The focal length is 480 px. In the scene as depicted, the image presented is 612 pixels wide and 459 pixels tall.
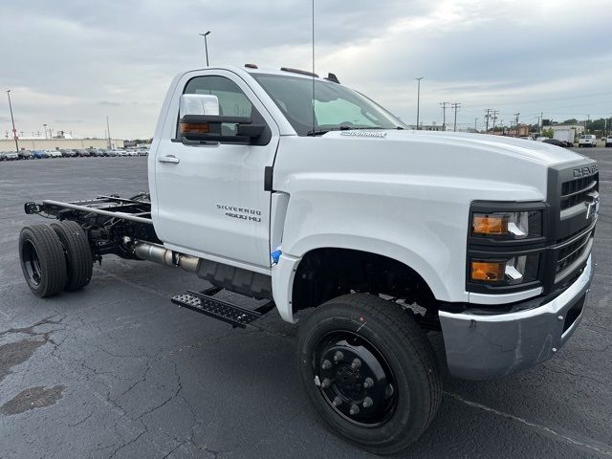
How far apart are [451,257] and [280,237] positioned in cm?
119

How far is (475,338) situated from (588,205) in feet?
3.62

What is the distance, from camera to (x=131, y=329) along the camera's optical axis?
452 cm

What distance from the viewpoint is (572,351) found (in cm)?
387

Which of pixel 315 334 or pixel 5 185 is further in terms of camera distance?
pixel 5 185

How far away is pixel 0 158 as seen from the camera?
66750 millimetres

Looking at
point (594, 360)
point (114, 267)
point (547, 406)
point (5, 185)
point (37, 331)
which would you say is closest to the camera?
point (547, 406)

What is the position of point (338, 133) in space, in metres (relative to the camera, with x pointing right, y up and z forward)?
(0.20, 0.58, 2.89)

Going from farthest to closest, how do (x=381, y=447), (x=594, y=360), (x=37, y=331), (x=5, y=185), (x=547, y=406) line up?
(x=5, y=185)
(x=37, y=331)
(x=594, y=360)
(x=547, y=406)
(x=381, y=447)

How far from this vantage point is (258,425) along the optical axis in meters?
2.98

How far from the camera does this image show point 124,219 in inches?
203

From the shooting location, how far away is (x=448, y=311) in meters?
2.37

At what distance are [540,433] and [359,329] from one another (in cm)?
134

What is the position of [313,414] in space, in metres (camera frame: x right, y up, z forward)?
(0.05, -1.20, 3.10)

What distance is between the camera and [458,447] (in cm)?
276

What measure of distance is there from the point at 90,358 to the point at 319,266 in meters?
2.18

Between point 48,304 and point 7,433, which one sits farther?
point 48,304

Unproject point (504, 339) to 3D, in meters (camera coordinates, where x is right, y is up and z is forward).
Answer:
(0.92, -0.51, 2.22)

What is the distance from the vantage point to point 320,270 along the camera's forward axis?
10.3ft

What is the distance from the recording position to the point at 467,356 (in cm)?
229

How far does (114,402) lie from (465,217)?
8.53 feet

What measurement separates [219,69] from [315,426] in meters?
2.61

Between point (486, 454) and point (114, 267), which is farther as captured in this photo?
point (114, 267)
